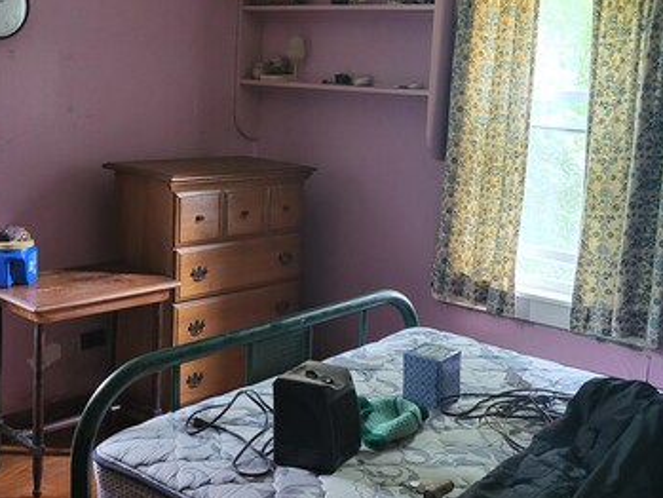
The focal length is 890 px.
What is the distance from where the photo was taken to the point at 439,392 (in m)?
2.51

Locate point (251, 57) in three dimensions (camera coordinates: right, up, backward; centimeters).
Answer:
(-43, 103, -473)

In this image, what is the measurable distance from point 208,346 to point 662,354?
2010 mm

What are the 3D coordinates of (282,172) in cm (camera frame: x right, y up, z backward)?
(-24, 37, -423)

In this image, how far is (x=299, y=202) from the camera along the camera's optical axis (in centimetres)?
434

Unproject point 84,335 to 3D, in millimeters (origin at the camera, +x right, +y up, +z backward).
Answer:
(-1139, -396, -4134)

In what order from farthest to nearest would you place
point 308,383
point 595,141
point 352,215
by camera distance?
point 352,215 > point 595,141 > point 308,383

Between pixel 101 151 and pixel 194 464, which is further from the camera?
pixel 101 151

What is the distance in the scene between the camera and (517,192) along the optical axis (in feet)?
12.4

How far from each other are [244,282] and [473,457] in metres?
2.09

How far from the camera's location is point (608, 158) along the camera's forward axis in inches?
138

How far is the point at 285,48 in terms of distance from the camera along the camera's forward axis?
4.63 meters

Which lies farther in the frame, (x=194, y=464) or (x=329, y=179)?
(x=329, y=179)

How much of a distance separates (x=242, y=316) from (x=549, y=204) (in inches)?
58.5

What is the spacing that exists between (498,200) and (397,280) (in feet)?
2.45

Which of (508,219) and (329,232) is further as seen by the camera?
(329,232)

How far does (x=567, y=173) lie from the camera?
380 cm

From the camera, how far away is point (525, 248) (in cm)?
396

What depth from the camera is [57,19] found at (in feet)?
12.6

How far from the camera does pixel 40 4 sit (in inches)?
148

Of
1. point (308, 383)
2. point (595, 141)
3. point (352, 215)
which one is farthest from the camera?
point (352, 215)

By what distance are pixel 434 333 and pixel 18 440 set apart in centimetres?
167

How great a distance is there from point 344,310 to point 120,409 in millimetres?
1690
